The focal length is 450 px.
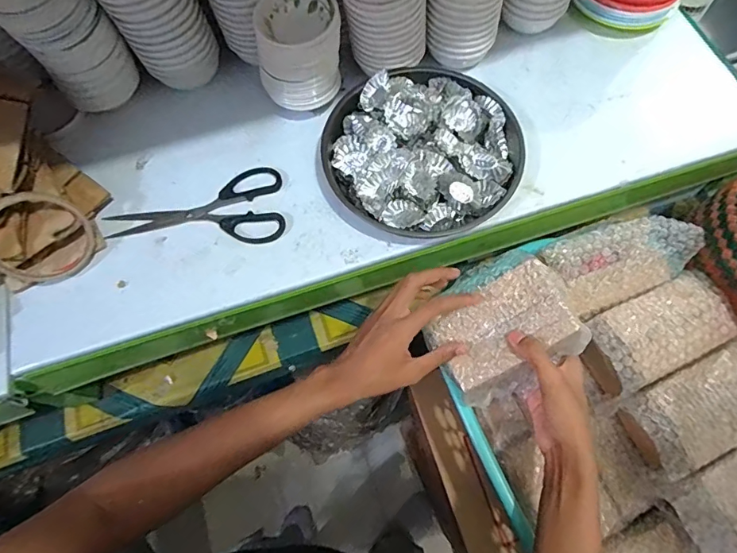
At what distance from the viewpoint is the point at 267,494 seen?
1.66 m

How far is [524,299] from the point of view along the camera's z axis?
0.43 metres

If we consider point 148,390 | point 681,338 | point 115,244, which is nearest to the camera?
point 681,338

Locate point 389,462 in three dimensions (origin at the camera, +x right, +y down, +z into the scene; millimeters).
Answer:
(69, 590, 1413)

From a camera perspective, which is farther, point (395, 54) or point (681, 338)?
point (395, 54)

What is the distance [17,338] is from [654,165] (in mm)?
700

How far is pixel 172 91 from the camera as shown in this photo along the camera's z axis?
569 mm

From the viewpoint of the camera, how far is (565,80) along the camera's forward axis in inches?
21.67

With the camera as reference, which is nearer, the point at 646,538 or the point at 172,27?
the point at 646,538

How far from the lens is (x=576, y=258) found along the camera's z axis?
1.539ft

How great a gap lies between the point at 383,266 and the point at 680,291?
0.33 m

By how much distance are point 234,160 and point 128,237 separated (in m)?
0.14

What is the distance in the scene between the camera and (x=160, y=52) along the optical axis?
0.53 m

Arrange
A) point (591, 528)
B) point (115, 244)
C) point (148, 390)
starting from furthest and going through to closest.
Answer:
point (148, 390)
point (115, 244)
point (591, 528)

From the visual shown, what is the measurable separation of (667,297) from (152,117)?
0.63 meters

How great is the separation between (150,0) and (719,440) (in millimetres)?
731

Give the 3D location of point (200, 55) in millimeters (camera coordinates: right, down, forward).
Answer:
(-199, -265, 548)

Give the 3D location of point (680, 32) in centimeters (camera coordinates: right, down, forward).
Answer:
(41.0, -32.0, 56.1)

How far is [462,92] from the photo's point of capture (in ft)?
1.68

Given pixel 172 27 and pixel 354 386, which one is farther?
pixel 172 27

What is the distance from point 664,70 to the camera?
54.8cm

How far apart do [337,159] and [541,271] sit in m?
0.25

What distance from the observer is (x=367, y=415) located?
1103 millimetres
